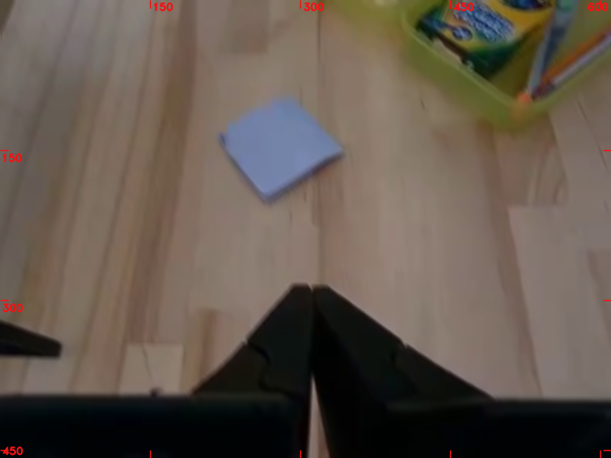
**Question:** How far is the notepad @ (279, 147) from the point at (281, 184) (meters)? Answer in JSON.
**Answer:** {"estimate_m": 0.034}

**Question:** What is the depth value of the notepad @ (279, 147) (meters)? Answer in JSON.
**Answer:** {"estimate_m": 0.363}

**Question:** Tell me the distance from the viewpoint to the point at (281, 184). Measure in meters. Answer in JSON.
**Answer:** {"estimate_m": 0.347}

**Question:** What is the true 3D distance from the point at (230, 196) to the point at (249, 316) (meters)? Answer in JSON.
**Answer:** {"estimate_m": 0.097}

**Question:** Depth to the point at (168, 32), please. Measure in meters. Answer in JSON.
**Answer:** {"estimate_m": 0.437}

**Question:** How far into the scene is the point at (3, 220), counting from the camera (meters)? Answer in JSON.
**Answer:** {"estimate_m": 0.353}

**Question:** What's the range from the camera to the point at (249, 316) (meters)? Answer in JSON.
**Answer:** {"estimate_m": 0.312}

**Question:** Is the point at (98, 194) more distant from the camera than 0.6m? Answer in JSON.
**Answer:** {"estimate": false}

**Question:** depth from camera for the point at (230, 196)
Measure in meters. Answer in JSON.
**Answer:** {"estimate_m": 0.354}

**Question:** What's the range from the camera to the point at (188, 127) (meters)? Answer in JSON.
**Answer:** {"estimate_m": 0.385}

